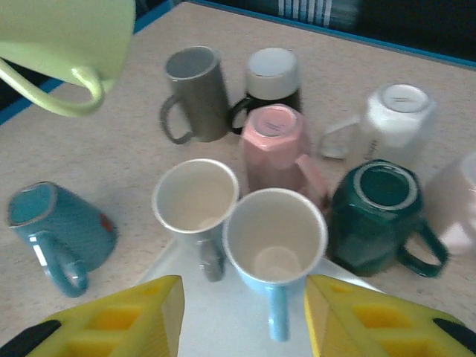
Estimate the camera's range to the black mug at 273,81. Give it in centimetres.
=> 35.9 cm
Would the grey-white mug at 194,74 make it through a 4.9 cm-wide passage? Write 1 for yes and 0 for no.
=> 0
What would a ruler say the grey-white mug at 194,74 is, lengthwise, in centimetres?
=> 12.6 cm
What distance separates the grey-white mug at 194,74 from the camera, in centimetres?
=> 36.7 cm
